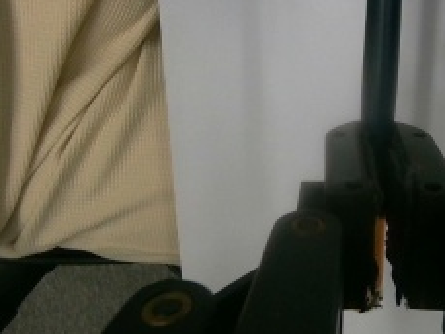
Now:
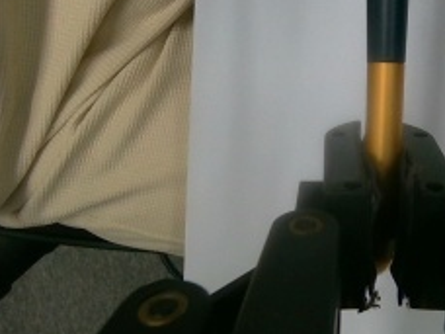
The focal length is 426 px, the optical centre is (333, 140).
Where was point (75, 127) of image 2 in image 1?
[58, 157]
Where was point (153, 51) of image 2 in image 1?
[126, 72]
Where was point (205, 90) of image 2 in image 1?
[183, 113]
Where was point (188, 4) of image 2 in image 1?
[154, 21]
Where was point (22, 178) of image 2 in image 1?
[12, 212]
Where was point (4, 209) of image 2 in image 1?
out of view
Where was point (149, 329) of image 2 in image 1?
on the gripper
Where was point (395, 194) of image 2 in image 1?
on the gripper
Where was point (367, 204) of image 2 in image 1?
on the gripper
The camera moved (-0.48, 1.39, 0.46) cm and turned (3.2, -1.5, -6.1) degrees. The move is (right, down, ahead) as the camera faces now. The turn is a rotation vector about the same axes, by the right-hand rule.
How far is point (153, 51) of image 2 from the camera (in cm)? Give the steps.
Match in image 1: (126, 72)
Lens distortion: small
With the camera's turn undone = (126, 72) rotated by (-3.2, 1.5, 6.1) degrees = (148, 76)
Parallax in y = 76 - 51 = 25 px
Pixels from centre = 76 - 140 = -64 px
Depth = (focal length × move down - pixels from centre × move ahead) / parallax = (426 × 1.39 - (-64) × 0.46) / 25 = (592.14 - (-29.44)) / 25 = 621.58 / 25 = 24.9 cm
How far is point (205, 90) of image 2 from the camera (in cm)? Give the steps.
Match in image 1: (183, 113)
Lens distortion: small
With the camera's turn undone = (183, 113) rotated by (-3.2, 1.5, 6.1) degrees = (198, 122)
Parallax in y = 122 - 90 = 32 px
Pixels from centre = 122 - 140 = -18 px
Depth = (focal length × move down - pixels from centre × move ahead) / parallax = (426 × 1.39 - (-18) × 0.46) / 32 = (592.14 - (-8.28)) / 32 = 600.42 / 32 = 18.8 cm
